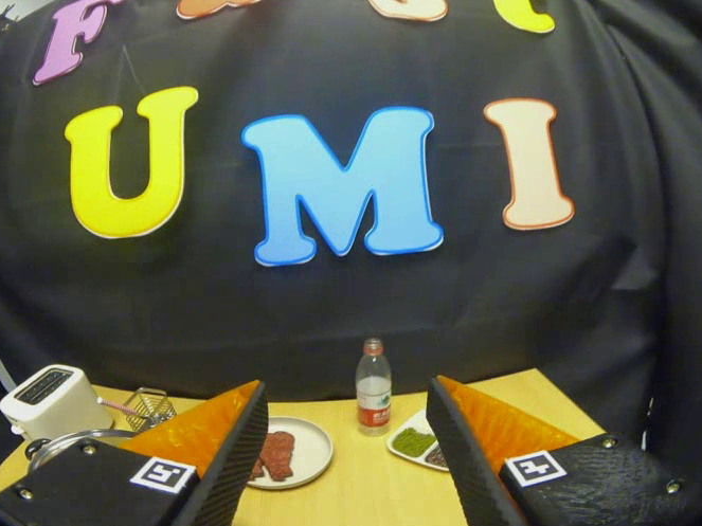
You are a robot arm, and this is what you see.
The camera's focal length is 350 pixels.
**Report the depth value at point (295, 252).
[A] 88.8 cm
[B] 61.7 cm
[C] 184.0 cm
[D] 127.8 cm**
B

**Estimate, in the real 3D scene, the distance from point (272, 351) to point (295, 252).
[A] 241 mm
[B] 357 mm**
A

